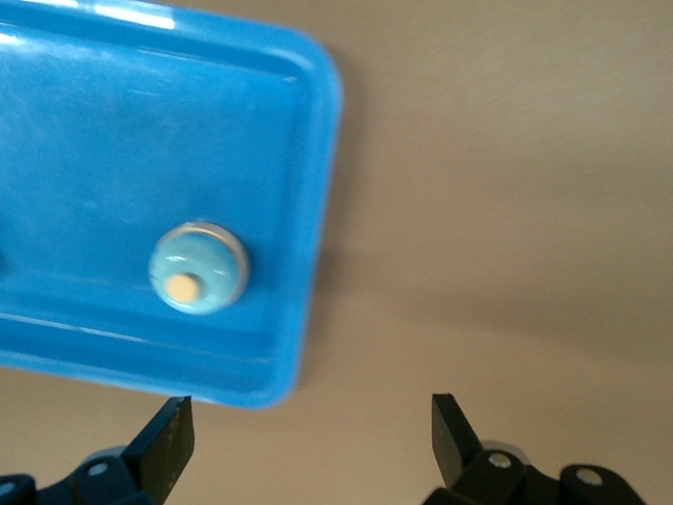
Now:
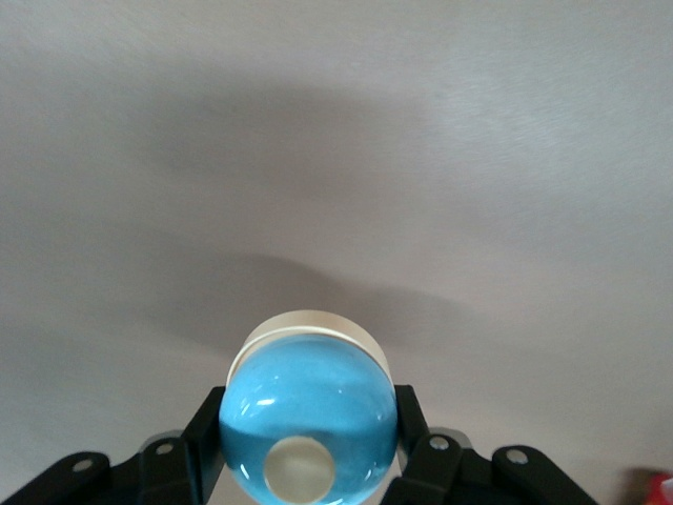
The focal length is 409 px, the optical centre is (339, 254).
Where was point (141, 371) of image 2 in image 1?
[516, 271]
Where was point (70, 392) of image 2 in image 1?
[453, 296]
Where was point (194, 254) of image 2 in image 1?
[578, 167]
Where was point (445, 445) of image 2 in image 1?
on the gripper
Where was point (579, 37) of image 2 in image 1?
out of view
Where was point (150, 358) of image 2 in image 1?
[526, 258]
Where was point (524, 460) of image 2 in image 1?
on the gripper
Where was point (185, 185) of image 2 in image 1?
[582, 113]
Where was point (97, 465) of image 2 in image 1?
on the gripper
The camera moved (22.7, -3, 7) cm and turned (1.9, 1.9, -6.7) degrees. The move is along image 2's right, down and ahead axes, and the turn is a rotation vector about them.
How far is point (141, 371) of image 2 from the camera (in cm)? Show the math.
In image 1: (516, 271)
Lens distortion: small
With the camera's turn undone = (516, 271) rotated by (-1.9, -1.9, 6.7) degrees = (497, 304)
Disparity in x = 497 - 141 = 356 px
Pixels from centre = 497 - 339 = 158 px
Depth = (focal length · move right - pixels from centre · move ahead) / disparity = (409 · 22.7 - 158 · 7) / 356 = (9284.3 - 1106) / 356 = 8178.3 / 356 = 23.0 cm
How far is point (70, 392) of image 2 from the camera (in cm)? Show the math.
In image 1: (453, 296)
Lens distortion: small
With the camera's turn undone = (453, 296) rotated by (-1.9, -1.9, 6.7) degrees = (433, 322)
Disparity in x = 433 - 70 = 363 px
Pixels from centre = 433 - 339 = 94 px
Depth = (focal length · move right - pixels from centre · move ahead) / disparity = (409 · 22.7 - 94 · 7) / 363 = (9284.3 - 658) / 363 = 8626.3 / 363 = 23.8 cm
